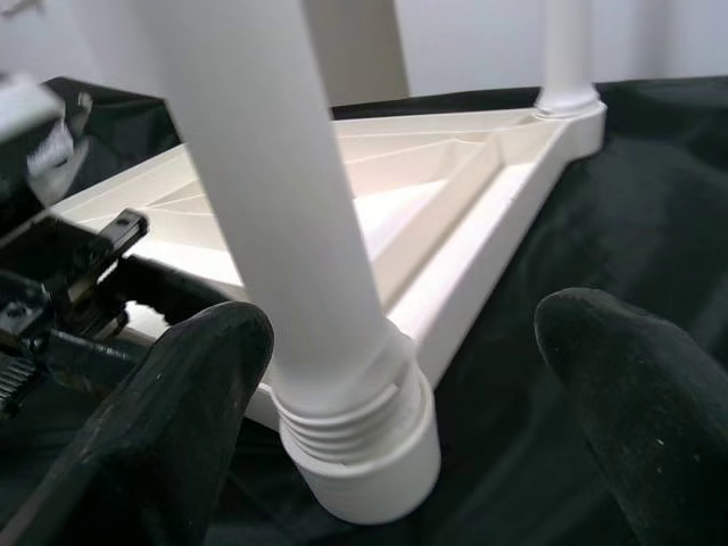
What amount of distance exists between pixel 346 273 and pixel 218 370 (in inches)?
2.80

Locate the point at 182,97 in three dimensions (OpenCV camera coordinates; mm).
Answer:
(-46, -43, 115)

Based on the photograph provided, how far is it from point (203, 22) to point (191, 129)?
2.6 cm

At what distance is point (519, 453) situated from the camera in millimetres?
188

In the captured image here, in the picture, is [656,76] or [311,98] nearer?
[311,98]

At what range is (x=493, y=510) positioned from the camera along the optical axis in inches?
6.71

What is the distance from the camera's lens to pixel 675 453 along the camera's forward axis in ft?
0.203

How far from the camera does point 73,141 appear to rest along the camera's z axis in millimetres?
168

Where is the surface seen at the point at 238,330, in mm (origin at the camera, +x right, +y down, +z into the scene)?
(-23, 12, 85)

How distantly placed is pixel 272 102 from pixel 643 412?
103mm

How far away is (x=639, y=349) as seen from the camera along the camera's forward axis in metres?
0.069

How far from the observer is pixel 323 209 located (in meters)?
0.132

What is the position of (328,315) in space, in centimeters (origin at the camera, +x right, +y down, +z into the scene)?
(-1.1, 1.5, 14.3)

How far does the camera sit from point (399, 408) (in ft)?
0.536

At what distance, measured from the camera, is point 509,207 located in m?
0.296

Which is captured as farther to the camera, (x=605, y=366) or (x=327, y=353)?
(x=327, y=353)

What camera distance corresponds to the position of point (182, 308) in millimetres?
208

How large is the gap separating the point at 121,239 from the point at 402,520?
0.533ft

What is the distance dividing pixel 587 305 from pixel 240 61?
0.312ft

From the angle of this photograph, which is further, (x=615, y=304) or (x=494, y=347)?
(x=494, y=347)

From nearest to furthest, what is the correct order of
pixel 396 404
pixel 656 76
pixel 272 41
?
pixel 272 41 → pixel 396 404 → pixel 656 76

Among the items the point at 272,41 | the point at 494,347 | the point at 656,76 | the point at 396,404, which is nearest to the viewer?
the point at 272,41

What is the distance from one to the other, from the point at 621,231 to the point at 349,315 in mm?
246
